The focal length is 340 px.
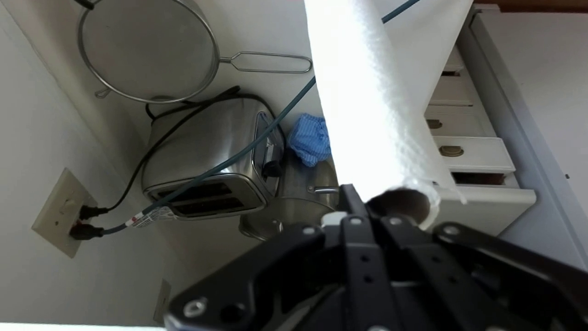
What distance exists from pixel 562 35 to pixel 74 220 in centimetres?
167.6

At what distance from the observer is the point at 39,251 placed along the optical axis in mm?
515

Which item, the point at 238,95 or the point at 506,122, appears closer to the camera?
the point at 238,95

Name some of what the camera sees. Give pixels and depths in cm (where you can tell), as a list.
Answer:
- metal pot (289, 216): 74.2 cm
- strainer (149, 48): 56.7 cm
- toaster (206, 156): 58.1 cm
- roll (362, 100): 17.5 cm
- cable (294, 100)

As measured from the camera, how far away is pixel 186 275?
111.2 cm

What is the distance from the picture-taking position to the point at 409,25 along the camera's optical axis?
20.96 inches

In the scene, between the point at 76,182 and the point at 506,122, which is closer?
the point at 76,182

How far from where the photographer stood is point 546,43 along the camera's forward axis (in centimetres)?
123.9

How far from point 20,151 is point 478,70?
4.614 ft

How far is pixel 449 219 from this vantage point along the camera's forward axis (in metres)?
1.043

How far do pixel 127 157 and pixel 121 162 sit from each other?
1.9 cm

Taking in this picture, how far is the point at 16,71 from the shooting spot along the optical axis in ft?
1.537

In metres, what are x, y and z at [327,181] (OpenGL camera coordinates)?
(0.069, -0.030, -0.746)

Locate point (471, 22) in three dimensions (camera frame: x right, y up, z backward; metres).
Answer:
(0.708, 0.590, -1.368)

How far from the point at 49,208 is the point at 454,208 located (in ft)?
3.192

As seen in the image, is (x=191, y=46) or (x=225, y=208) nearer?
(x=191, y=46)

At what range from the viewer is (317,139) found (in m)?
0.687

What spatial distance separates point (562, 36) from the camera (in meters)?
1.280
